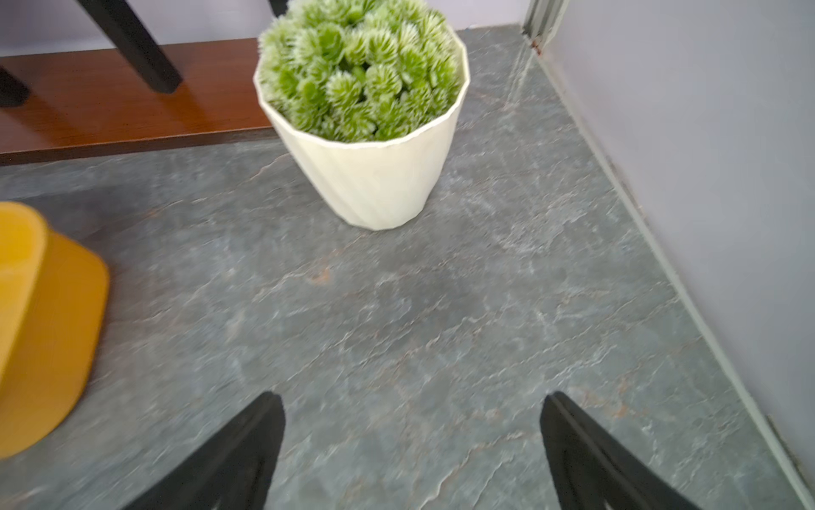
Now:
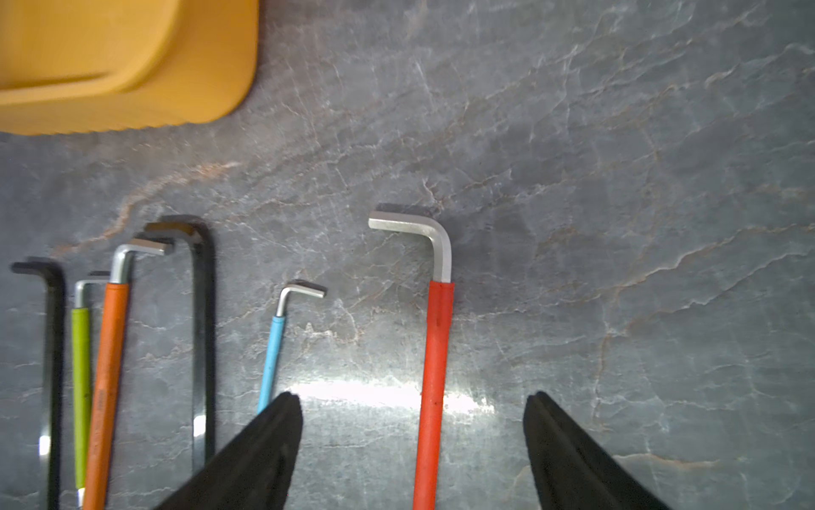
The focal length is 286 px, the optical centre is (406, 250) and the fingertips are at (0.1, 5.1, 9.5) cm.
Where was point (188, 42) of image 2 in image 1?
out of view
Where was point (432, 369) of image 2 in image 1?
out of view
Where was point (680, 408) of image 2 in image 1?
out of view
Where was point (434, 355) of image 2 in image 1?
out of view
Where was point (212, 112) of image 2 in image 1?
[27, 441]
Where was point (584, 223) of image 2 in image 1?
[368, 472]
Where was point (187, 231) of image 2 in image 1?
out of view
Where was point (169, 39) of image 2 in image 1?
out of view
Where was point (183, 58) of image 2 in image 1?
out of view
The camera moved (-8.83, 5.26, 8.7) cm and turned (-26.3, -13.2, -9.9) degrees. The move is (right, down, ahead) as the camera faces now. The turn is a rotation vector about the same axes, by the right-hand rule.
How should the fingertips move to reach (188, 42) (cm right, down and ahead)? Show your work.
In image 1: out of view, so can't triangulate
Depth by eye ≈ 14.2 cm
Right of the camera ≈ -10.9 cm
Down from the camera ≈ -9.7 cm
Offset = (right, down, depth) - fingertips = (-10.9, -9.7, 14.2) - (0.1, 5.1, 9.5) = (-11.0, -14.8, 4.7) cm
Between the fingers? no
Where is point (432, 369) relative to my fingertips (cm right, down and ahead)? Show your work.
In image 1: out of view, so can't triangulate
Depth by eye ≈ 16.3 cm
Right of the camera ≈ 1.5 cm
Down from the camera ≈ 6.3 cm
Offset = (right, down, depth) - fingertips = (1.5, 6.3, 16.3) - (0.1, 5.1, 9.5) = (1.4, 1.2, 6.8) cm
Between the fingers? no
